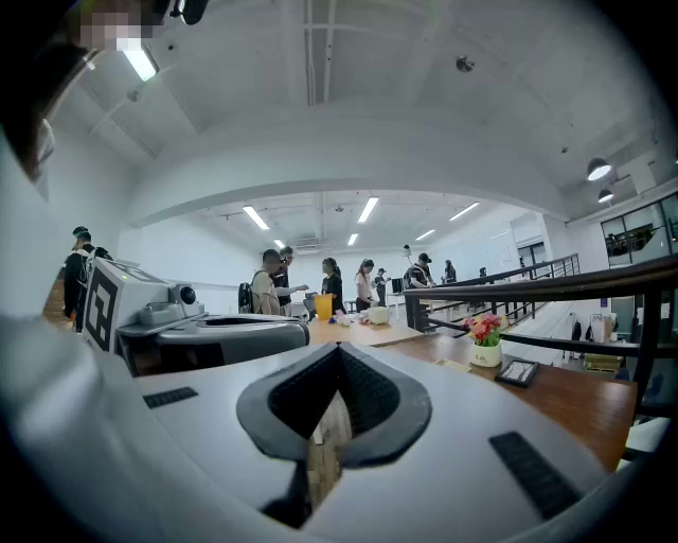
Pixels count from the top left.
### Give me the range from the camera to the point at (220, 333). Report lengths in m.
0.079 m

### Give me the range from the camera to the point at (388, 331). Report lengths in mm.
1101 mm

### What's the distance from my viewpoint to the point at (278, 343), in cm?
9.1 cm

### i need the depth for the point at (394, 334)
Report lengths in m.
1.007 m

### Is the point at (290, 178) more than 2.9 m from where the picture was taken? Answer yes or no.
No

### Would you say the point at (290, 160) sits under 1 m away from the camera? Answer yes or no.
No

